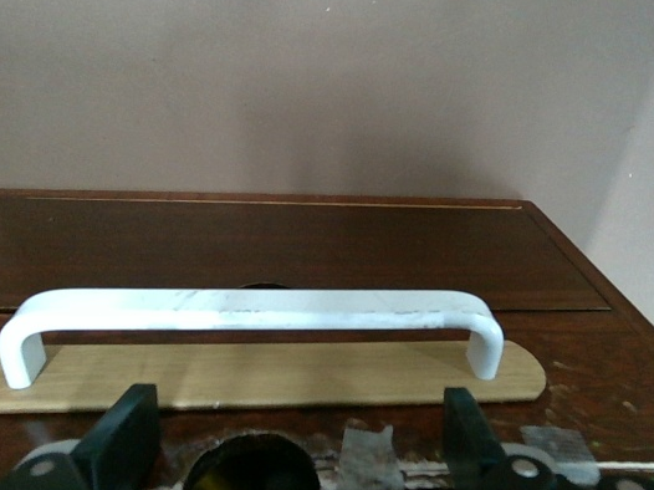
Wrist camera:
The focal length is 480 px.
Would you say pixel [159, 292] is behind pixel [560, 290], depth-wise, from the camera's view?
No.
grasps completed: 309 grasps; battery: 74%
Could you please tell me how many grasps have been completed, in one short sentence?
So far, 309 grasps have been completed.
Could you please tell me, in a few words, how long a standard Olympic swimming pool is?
50 metres long
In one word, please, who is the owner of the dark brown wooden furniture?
Unknown
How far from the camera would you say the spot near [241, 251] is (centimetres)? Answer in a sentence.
It's 25cm away.
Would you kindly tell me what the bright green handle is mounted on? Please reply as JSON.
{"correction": "The handle is white, not bright green.", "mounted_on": "a light wood-coloured strip with a rounded end"}
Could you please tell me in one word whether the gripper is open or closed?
Open
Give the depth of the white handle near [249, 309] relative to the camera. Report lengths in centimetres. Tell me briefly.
About 15cm.
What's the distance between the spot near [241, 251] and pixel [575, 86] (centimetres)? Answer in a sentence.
They're about 22cm apart.
